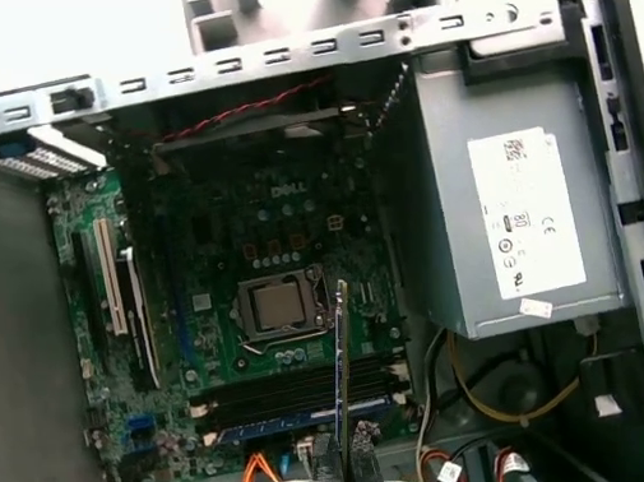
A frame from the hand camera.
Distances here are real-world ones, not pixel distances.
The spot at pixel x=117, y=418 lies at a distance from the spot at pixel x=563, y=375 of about 0.335 m.
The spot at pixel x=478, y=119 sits 0.247 m from the camera.
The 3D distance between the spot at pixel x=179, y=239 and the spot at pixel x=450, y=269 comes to 0.215 m.
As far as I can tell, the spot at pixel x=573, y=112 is 0.248 m from the camera.
